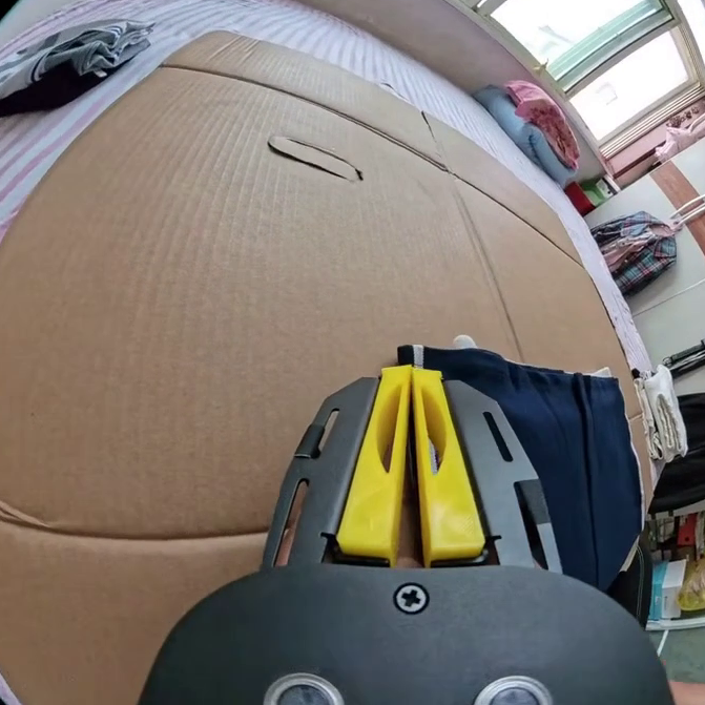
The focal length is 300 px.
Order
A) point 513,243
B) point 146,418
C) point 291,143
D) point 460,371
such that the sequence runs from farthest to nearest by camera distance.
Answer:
point 513,243 → point 291,143 → point 460,371 → point 146,418

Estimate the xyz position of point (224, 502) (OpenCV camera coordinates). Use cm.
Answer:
(-9.7, 10.6, 19.0)

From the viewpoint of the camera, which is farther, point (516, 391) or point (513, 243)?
point (513, 243)

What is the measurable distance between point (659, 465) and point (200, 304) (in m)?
1.787

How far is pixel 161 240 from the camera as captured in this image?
0.810ft

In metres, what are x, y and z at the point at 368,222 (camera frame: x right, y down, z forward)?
(0.018, -0.186, 0.402)

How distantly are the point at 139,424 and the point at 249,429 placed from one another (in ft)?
0.281

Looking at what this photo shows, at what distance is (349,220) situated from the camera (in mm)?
384

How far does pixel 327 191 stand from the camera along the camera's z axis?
387 millimetres

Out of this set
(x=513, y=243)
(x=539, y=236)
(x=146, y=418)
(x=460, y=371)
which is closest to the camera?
(x=146, y=418)

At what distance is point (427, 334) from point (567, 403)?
0.976ft

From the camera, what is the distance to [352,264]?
35.1cm

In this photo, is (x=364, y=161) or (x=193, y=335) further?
(x=364, y=161)

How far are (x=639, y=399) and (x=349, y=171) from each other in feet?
4.277

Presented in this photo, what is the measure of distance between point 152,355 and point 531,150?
256.0cm

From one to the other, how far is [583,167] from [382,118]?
335.9 centimetres

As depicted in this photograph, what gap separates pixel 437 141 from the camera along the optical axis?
2.375ft

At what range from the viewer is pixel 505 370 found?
0.349m

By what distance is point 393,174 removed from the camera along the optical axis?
1.643ft

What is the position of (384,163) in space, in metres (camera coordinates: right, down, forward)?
(0.048, -0.364, 0.504)

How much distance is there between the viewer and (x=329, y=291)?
31.7cm

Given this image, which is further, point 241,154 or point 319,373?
point 241,154

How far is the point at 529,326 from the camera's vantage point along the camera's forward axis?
1.708ft
